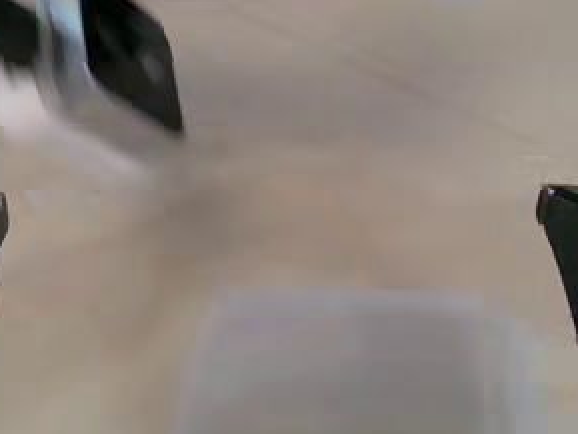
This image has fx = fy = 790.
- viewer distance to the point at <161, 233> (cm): 37
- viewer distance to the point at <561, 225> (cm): 10
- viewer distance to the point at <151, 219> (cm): 38
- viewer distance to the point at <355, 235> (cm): 36
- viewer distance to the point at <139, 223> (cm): 38
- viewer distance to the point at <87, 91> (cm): 20
